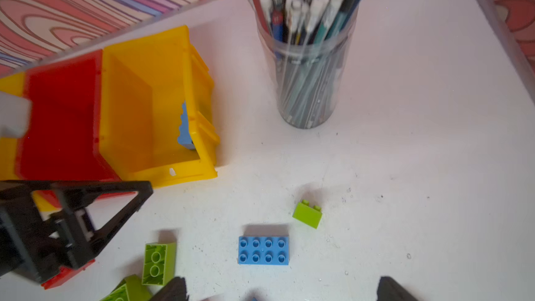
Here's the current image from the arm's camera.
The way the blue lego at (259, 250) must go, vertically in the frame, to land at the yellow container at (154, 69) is up.
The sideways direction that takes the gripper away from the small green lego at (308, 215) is left.
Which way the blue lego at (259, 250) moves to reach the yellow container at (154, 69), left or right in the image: left.
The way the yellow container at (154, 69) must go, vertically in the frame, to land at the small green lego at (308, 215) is down.
